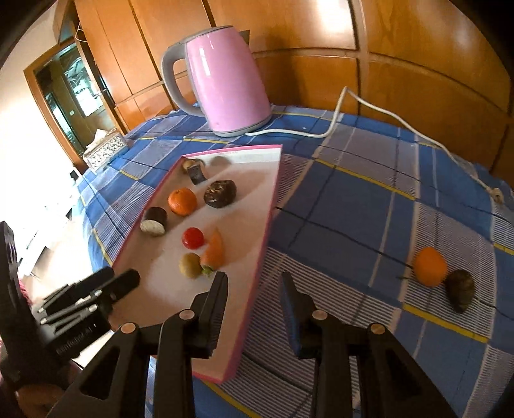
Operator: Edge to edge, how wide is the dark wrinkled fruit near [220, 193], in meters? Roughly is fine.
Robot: 0.04 m
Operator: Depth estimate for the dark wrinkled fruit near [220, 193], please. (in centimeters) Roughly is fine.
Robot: 24 cm
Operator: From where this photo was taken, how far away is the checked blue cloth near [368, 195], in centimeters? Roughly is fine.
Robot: 22 cm
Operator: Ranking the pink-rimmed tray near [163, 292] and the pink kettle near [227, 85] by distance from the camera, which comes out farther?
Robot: the pink kettle
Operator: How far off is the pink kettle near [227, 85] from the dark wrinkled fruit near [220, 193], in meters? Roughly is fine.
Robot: 0.23 m
